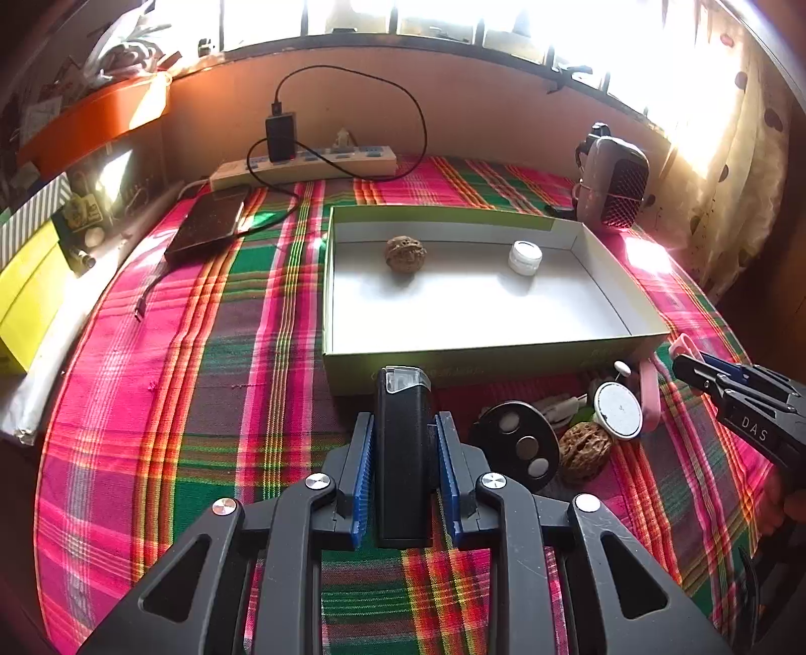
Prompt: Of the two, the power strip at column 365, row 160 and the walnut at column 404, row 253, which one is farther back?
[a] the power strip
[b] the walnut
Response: a

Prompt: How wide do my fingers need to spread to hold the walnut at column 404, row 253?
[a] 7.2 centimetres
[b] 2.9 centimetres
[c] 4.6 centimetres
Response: b

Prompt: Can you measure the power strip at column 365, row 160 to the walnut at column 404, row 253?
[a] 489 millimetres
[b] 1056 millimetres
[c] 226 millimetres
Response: c

